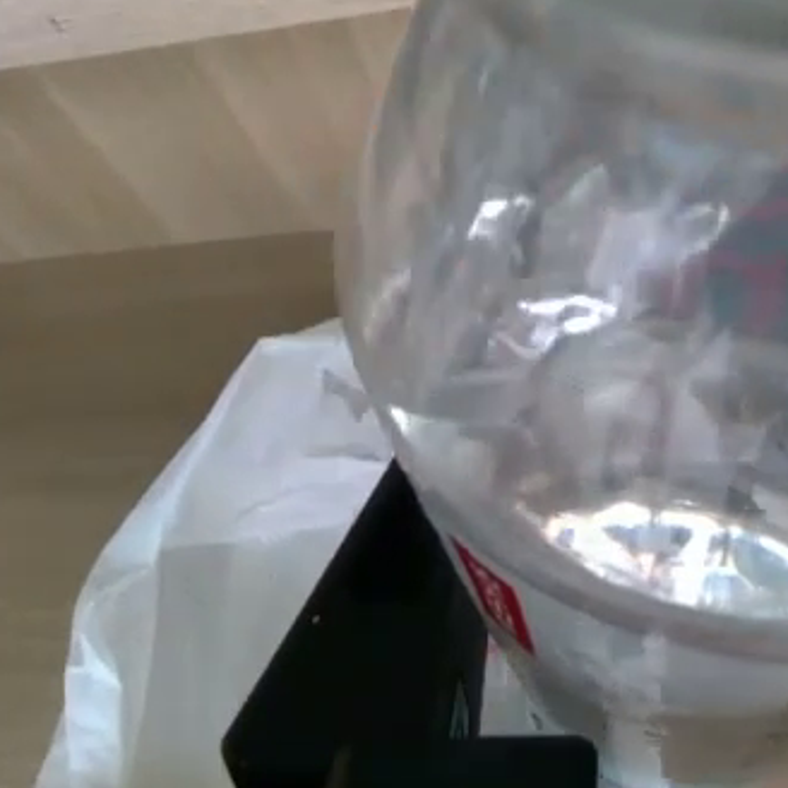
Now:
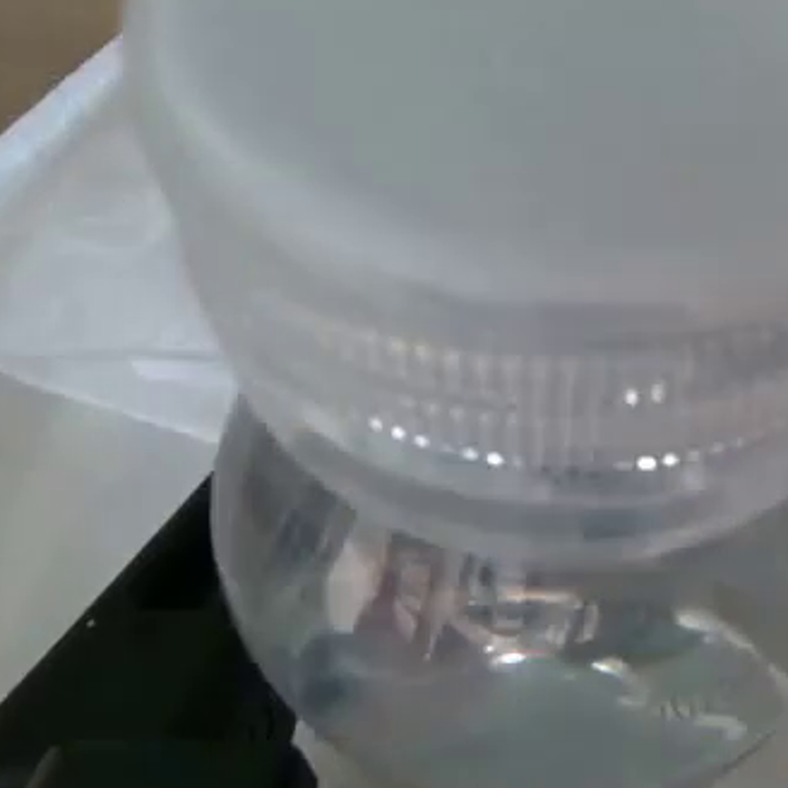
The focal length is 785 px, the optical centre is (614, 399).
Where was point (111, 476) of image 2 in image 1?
[279, 596]
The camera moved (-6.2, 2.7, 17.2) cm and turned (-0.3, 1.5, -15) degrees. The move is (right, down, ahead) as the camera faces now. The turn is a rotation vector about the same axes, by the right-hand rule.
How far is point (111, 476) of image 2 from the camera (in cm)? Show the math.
In image 1: (279, 596)
Lens distortion: small
Corrected for the turn = (279, 596) rotated by (0.3, -1.5, 15) degrees = (215, 497)
Shift in x = 215 - 111 = 104 px
Pixels from centre = 215 - 614 = -399 px
Depth = (focal length * move right - pixels from centre * move ahead) / shift = (785 * (-6.2) - (-399) * 17.2) / 104 = (-4867 - (-6862.8)) / 104 = 1995.8 / 104 = 19.2 cm
